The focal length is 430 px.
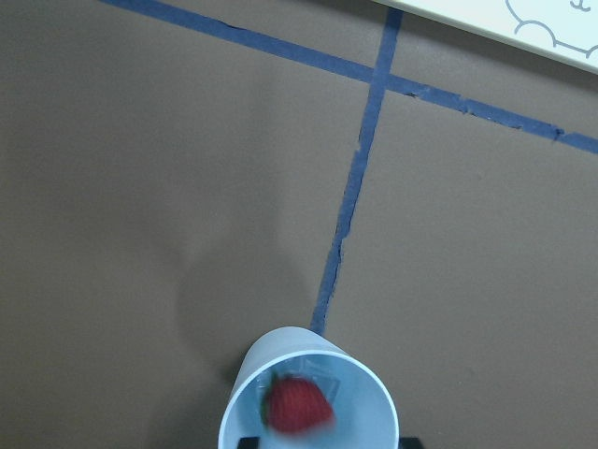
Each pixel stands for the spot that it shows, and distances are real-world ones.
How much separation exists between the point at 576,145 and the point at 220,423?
0.290 m

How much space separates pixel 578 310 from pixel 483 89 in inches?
6.34

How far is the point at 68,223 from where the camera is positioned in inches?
9.64

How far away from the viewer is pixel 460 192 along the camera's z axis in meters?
0.278

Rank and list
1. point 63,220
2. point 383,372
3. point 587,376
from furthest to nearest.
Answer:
1. point 587,376
2. point 383,372
3. point 63,220

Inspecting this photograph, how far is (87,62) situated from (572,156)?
30.8cm

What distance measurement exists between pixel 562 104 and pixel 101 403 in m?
0.343

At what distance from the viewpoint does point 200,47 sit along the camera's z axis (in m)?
0.253

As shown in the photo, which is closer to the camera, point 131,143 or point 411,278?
point 131,143

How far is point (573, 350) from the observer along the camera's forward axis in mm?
292

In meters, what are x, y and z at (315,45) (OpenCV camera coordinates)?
(0.010, -0.109, 0.262)

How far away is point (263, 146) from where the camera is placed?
259 millimetres

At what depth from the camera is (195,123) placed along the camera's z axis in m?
0.253

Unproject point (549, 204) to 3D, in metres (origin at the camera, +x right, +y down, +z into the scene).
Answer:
(0.165, -0.015, 0.287)

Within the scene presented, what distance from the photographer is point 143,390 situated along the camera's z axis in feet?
0.829

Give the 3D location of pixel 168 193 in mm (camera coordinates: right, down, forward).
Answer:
(-76, -20, 252)

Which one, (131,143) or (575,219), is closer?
(131,143)

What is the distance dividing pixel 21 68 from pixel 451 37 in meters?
0.254

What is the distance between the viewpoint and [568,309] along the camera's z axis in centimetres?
29.1

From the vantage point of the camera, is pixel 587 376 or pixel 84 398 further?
pixel 587 376

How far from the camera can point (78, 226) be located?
246 millimetres

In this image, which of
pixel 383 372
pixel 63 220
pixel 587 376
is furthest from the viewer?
pixel 587 376

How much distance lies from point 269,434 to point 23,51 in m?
0.251
